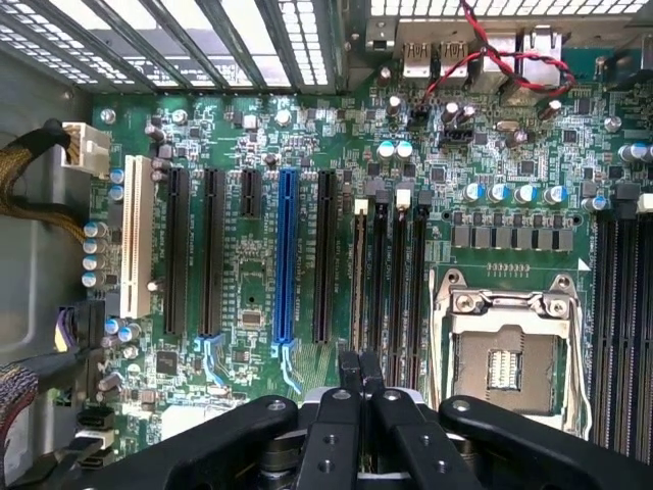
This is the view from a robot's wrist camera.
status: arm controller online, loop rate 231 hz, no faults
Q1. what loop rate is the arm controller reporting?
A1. the arm controller is reporting a loop rate of 231 hz.

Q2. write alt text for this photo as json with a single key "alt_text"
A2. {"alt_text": "top-down view of a green computer motherboard inside a metal case, with a black gripper at the bottom edge"}

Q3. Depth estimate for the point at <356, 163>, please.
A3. Around 21.4cm.

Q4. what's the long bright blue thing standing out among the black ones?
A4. an expansion card slot

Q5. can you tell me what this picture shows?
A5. it shows the inside of a computer case with a green motherboard, card and memory slots, an empty cpu socket, some cables, and a black gripper reaching in from below.

